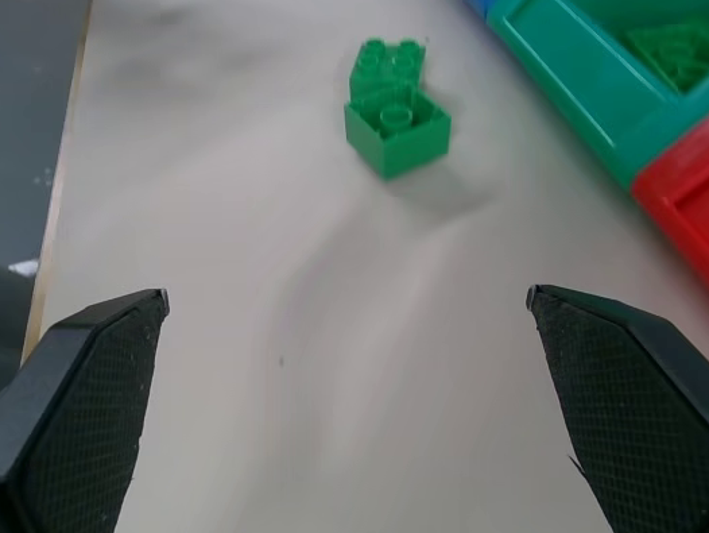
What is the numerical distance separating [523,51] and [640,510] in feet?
0.672

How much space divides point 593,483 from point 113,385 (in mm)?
73

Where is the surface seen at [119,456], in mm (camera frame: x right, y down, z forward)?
(-34, 27, 75)

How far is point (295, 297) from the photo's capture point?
0.639 ft

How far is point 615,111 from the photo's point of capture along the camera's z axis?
191 mm

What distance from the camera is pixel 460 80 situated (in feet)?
0.896

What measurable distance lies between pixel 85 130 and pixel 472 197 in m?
0.195

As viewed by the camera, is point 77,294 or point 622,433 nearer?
point 622,433

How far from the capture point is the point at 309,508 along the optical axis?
149 mm

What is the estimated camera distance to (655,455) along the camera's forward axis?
6.8 centimetres

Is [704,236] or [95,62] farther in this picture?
[95,62]

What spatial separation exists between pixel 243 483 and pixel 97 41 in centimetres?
29.4

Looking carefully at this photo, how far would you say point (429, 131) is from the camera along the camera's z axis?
21.7cm

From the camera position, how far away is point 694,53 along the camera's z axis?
229 millimetres

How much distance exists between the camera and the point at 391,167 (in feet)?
0.735

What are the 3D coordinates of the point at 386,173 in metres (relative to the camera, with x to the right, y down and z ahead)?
(0.013, -0.039, 0.224)

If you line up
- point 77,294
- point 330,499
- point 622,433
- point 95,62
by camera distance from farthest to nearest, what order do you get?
point 95,62
point 77,294
point 330,499
point 622,433

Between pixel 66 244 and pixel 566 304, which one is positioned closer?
pixel 566 304

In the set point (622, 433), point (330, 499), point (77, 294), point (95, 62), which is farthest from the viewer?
point (95, 62)

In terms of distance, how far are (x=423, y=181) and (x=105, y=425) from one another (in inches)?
7.16

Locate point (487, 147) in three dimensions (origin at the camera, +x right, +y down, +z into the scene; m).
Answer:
(0.059, -0.053, 0.241)

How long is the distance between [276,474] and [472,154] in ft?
0.517

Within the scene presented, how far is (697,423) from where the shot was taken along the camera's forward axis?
0.062 metres
